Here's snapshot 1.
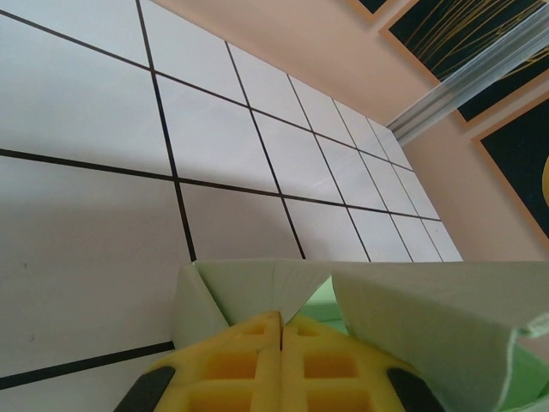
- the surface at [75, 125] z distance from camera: 190 mm
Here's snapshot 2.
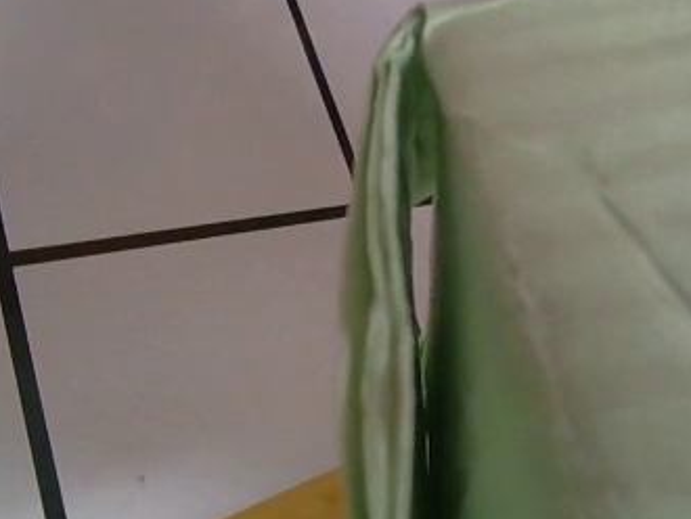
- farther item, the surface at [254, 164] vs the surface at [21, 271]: The surface at [254, 164]
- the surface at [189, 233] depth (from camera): 220 mm
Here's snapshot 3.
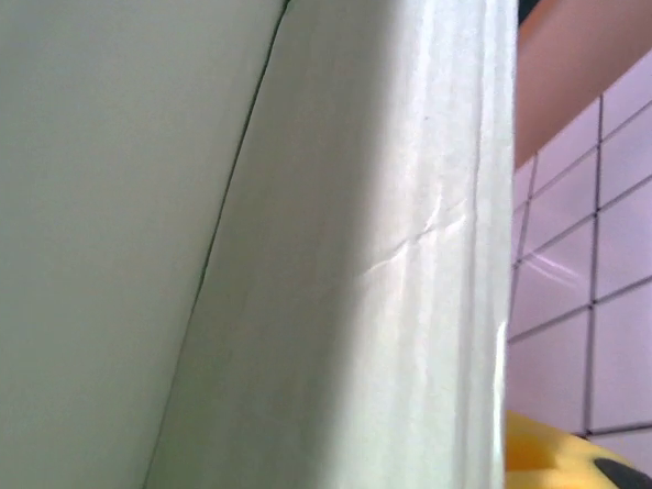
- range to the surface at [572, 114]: 539 mm
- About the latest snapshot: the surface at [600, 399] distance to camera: 270 mm
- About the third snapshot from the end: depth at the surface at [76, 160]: 179 mm
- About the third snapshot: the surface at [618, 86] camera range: 468 mm
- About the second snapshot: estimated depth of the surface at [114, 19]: 237 mm
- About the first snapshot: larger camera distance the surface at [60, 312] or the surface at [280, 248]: The surface at [280, 248]
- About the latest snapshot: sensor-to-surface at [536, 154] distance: 578 mm
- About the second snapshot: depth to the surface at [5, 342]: 191 mm
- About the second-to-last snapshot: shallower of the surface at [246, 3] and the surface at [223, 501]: The surface at [223, 501]
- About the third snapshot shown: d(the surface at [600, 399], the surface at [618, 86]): 358 mm
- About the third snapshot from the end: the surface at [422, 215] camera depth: 513 mm
